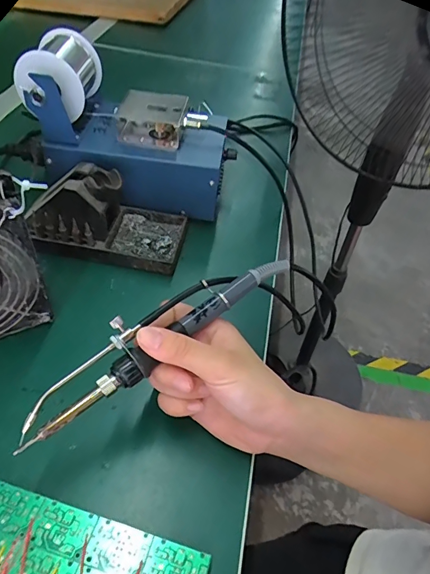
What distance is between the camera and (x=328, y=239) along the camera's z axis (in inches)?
69.74

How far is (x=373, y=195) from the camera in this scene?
2.499 ft

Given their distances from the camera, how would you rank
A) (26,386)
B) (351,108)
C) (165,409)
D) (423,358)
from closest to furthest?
(165,409), (26,386), (351,108), (423,358)

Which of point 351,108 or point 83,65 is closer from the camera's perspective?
point 83,65

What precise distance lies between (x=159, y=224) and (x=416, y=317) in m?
1.251

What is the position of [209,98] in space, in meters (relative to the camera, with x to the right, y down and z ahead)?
(-0.011, -0.331, 0.754)

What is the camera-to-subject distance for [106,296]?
0.373 m

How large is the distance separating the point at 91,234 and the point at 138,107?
0.511ft

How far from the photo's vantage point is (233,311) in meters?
0.375

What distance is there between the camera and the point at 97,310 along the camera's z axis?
0.362m

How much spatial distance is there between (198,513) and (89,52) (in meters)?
0.443

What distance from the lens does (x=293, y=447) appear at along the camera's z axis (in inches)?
10.84

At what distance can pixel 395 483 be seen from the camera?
30.4cm

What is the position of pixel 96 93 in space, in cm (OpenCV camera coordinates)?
(-13.3, -21.6, 47.5)

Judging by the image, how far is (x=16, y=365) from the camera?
31.5 centimetres

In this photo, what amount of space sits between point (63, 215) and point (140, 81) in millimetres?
539

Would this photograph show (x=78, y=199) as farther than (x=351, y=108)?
No

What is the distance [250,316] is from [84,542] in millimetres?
218

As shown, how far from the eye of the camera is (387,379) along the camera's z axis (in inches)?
49.68

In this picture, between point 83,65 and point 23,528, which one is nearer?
point 23,528

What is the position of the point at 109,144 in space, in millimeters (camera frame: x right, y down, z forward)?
(-106, -142, 420)

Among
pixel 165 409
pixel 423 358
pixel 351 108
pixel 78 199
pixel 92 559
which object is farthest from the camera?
pixel 423 358

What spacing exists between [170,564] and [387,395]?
1.168 meters
